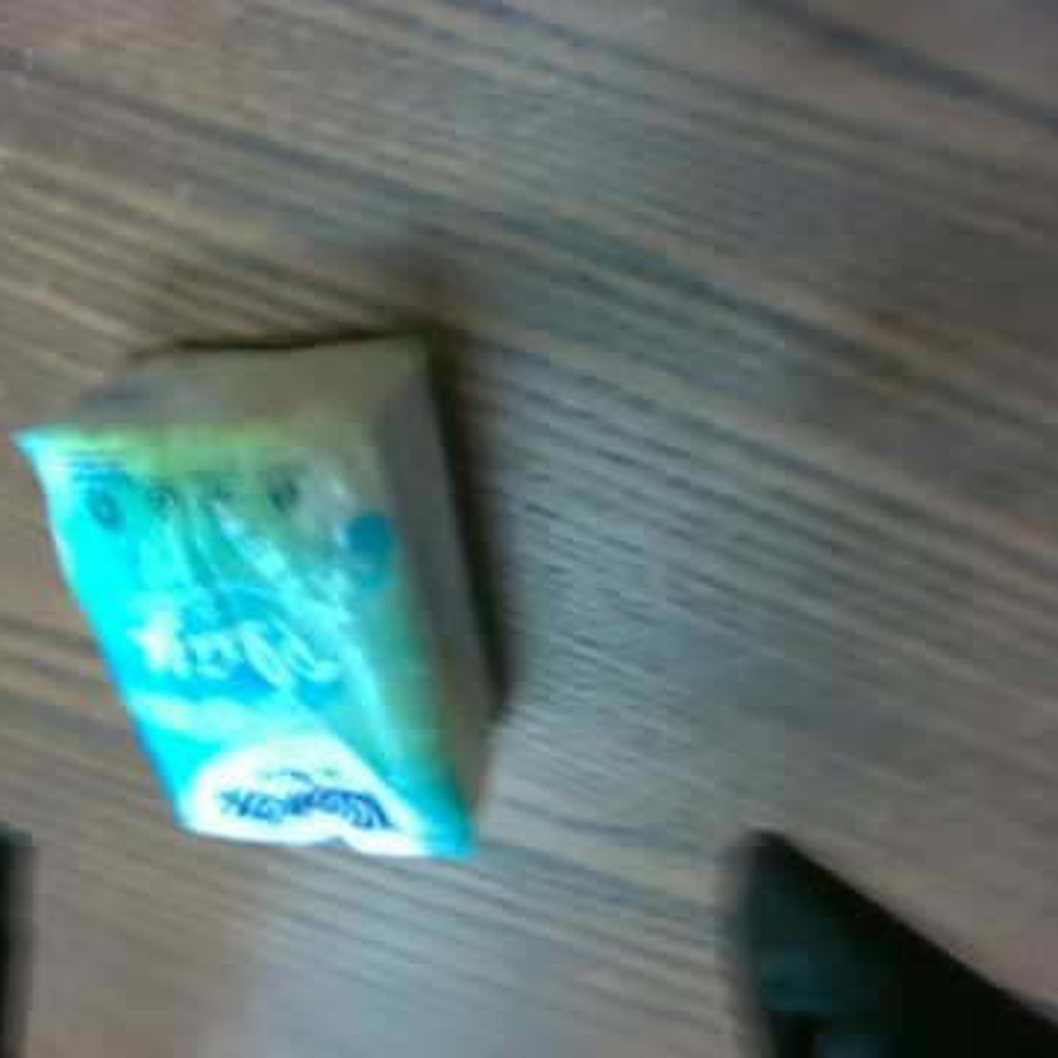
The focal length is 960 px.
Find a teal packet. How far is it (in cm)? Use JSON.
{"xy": [242, 471], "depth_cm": 11.1}
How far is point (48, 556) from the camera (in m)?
0.17
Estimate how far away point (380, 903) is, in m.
0.19
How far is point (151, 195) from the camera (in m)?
0.13
